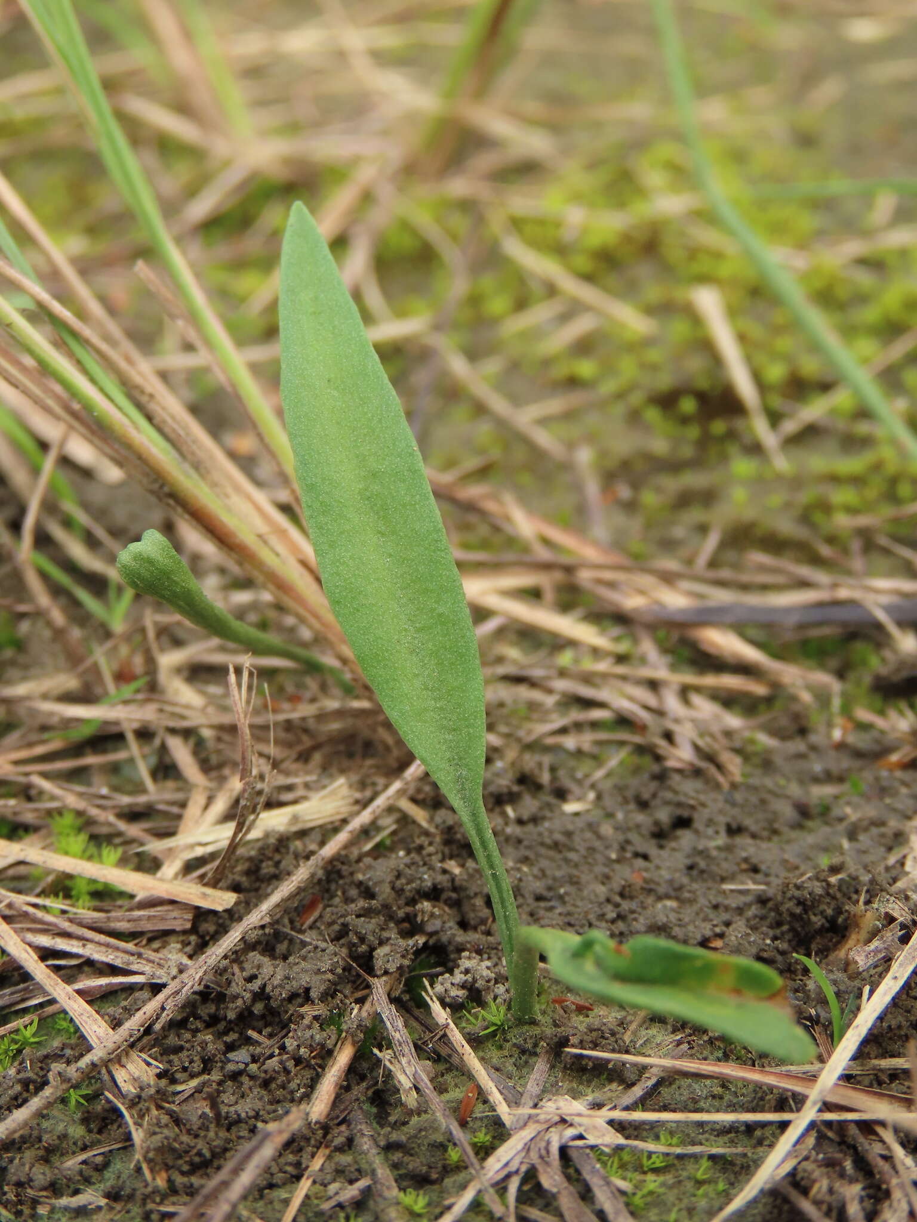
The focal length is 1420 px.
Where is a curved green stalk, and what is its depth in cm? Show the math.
Position in the image: (198, 608)
Endpoints: (120, 552), (350, 692)
Span in the image = √((350 - 120)² + (692 - 552)²) = 269 px
Physical span ≈ 1.8 cm
Distance from the camera = focal length · physical span / span in the image = 1420 · 1.8 / 269 = 9.5 cm
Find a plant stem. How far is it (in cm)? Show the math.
Position in the image: (502, 908)
Endpoints: (476, 805), (527, 1021)
Span in the image = √((527 - 476)² + (1021 - 805)²) = 222 px
Physical span ≈ 1.5 cm
Distance from the camera = focal length · physical span / span in the image = 1420 · 1.5 / 222 = 9.6 cm
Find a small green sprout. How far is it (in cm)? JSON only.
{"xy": [831, 1000], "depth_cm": 9.2}
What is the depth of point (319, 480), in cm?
9.4
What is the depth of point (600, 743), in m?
0.12
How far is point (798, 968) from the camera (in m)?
0.10
